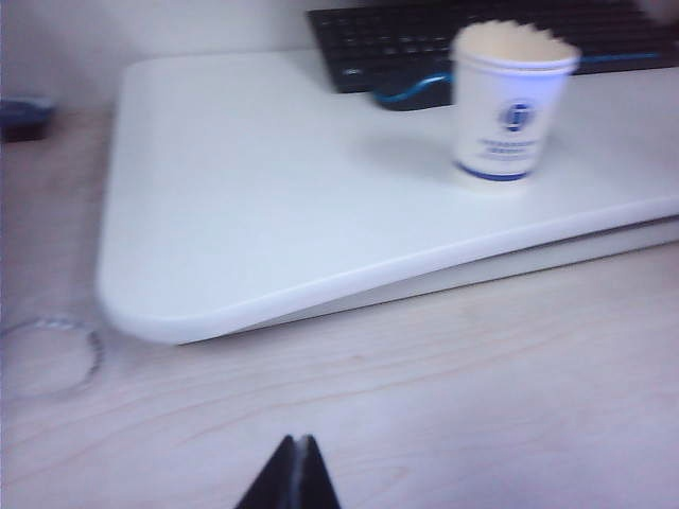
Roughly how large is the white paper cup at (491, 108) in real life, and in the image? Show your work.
Actual span ≈ 10.7 cm
Edges: (465, 172), (526, 25)
Span in pixels = √((526 - 465)² + (172 - 25)²) = 159 px
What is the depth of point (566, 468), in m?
0.234
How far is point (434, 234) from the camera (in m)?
0.293
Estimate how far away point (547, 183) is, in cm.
34.7
